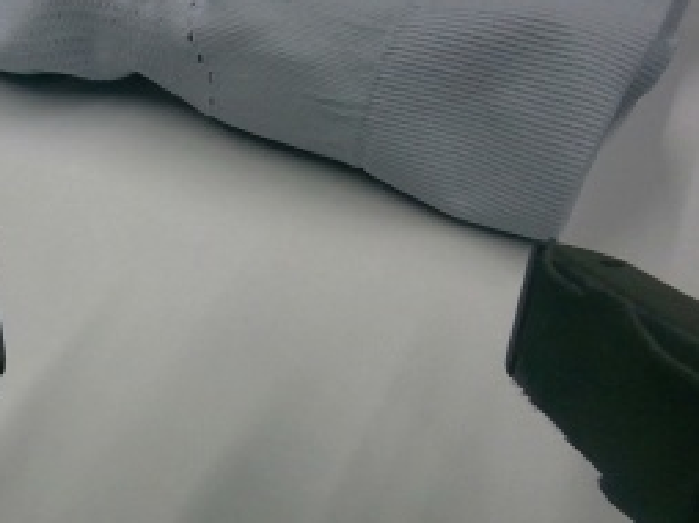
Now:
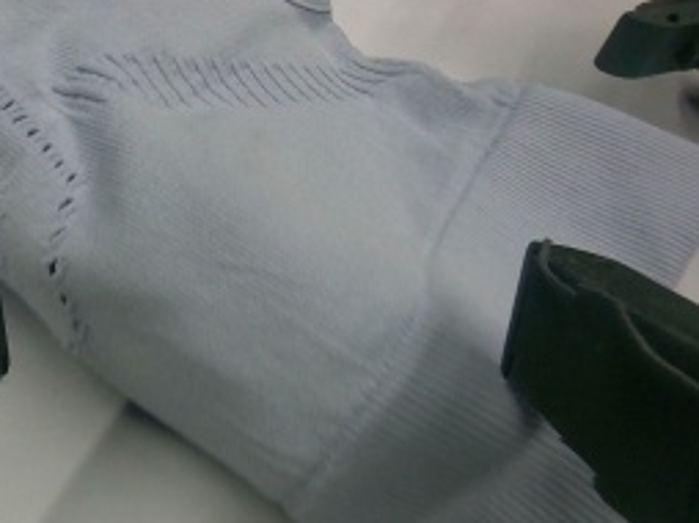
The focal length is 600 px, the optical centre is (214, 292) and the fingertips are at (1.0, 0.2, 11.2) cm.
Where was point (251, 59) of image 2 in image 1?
out of view
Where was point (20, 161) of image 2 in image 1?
out of view
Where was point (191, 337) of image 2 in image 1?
[273, 43]
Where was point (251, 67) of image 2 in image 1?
out of view
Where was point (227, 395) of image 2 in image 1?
[302, 72]
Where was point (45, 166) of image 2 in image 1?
out of view
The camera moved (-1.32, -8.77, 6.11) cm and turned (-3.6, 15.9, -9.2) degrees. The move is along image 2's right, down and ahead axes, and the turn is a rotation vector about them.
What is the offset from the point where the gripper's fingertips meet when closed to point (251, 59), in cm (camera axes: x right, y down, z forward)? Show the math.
In image 1: out of view, so can't triangulate
Estimated depth ~ 16.0 cm
Right of the camera = (x - centre x) * depth / focal length = (251 - 214) * 16.0 / 600 = 1.0 cm
Down from the camera = (y - centre y) * depth / focal length = (59 - 292) * 16.0 / 600 = -6.2 cm
From the fingertips = (right, down, depth) - fingertips = (1.0, -6.2, 16.0) - (1.0, 0.2, 11.2) = (0.0, -6.4, 4.8) cm
Between the fingers? no
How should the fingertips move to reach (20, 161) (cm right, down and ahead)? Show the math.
In image 1: out of view, so can't triangulate
Estimated depth ~ 11.0 cm
Right of the camera = (x - centre x) * depth / focal length = (20 - 214) * 11.0 / 600 = -3.6 cm
Down from the camera = (y - centre y) * depth / focal length = (161 - 292) * 11.0 / 600 = -2.4 cm
From the fingertips = (right, down, depth) - fingertips = (-3.6, -2.4, 11.0) - (1.0, 0.2, 11.2) = (-4.6, -2.6, -0.2) cm
Between the fingers? no
